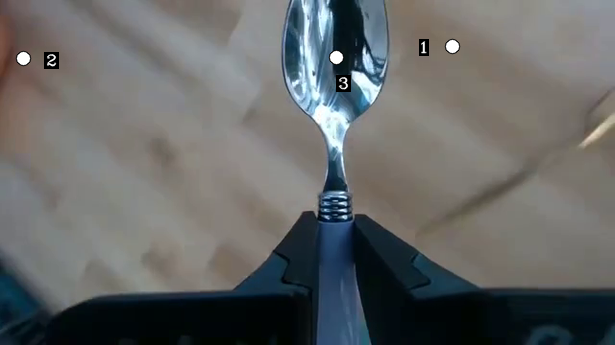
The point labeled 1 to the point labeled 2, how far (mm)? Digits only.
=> 435
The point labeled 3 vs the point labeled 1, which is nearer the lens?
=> point labeled 3
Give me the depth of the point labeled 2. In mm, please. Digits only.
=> 338
